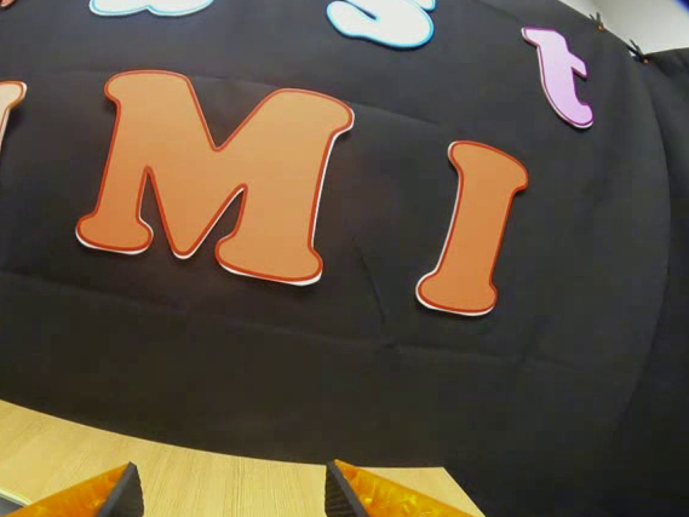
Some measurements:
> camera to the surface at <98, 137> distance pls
About 44.4 centimeters.
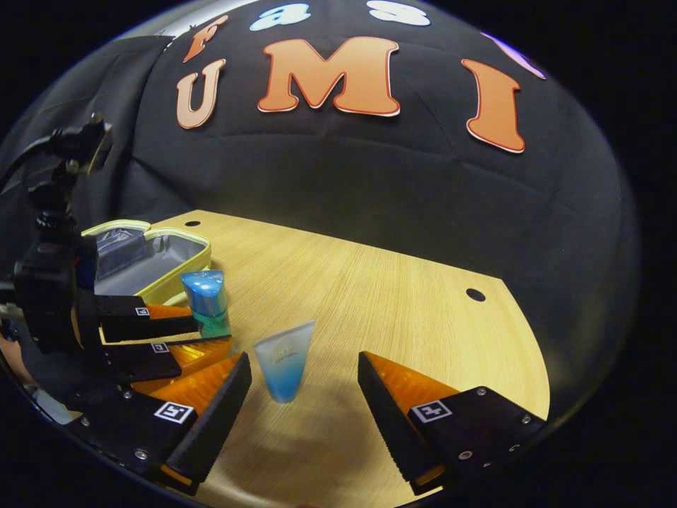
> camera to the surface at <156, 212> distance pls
About 70.1 centimeters.
